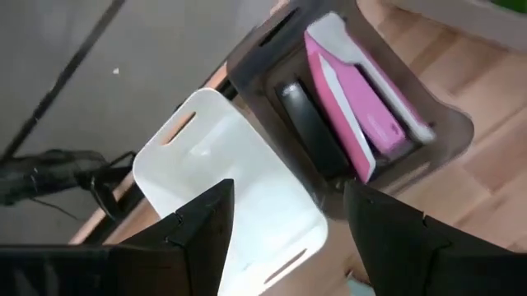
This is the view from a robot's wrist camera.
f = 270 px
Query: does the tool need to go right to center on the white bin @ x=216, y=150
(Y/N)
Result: N
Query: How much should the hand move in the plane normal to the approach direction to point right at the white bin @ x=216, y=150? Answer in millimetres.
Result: Left: 75 millimetres / down: 66 millimetres
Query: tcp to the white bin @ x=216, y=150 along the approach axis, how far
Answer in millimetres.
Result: Approximately 236 millimetres
